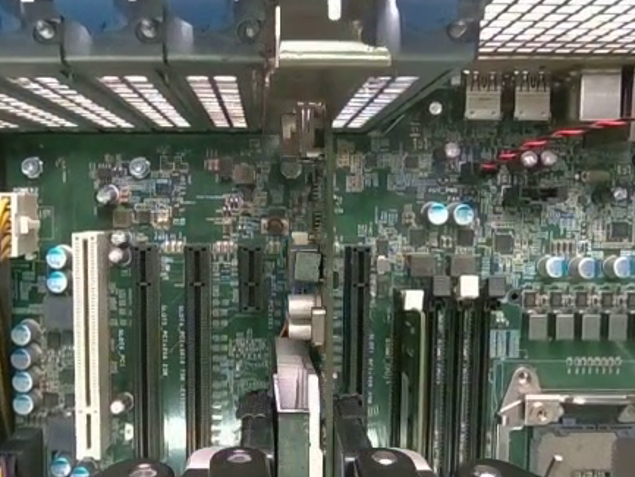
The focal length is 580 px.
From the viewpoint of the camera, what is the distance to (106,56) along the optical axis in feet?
0.37

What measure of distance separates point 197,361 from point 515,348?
0.411 ft

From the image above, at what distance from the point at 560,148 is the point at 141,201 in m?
0.16

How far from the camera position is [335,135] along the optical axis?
0.23 meters

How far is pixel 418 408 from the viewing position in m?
0.23

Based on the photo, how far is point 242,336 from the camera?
22.4 centimetres

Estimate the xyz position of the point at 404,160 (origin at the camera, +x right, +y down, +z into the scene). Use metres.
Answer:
(0.033, -0.030, 0.227)

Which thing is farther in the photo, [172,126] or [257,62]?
[172,126]

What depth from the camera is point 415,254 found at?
0.741 feet

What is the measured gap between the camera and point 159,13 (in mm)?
109

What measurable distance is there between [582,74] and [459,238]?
0.233 ft

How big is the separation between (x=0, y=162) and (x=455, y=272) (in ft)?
0.59

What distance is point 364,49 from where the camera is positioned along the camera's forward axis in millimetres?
116

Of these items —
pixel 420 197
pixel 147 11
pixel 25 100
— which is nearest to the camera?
pixel 147 11

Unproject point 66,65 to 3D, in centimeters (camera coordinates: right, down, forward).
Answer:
(-5.1, -3.6, 11.4)

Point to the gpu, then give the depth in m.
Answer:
(296, 420), 0.130 m

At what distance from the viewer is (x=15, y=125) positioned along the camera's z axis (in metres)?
0.19

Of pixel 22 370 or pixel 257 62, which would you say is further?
pixel 22 370
